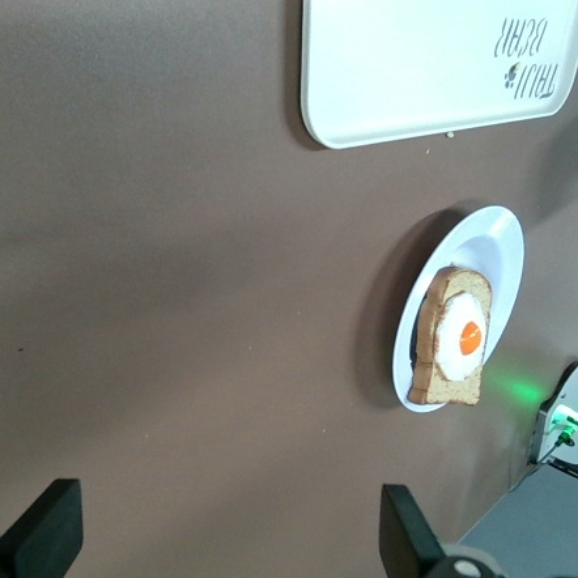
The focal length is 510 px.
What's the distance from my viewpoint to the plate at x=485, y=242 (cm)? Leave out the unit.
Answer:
50.7
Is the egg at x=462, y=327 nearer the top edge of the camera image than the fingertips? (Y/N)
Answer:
Y
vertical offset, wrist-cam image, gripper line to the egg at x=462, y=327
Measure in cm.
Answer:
2.5 up
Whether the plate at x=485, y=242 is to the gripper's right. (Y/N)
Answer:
Y
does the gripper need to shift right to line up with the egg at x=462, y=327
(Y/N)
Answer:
Y
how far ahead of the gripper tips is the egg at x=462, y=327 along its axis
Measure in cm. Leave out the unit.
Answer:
33.9
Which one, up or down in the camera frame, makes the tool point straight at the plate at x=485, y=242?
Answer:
up
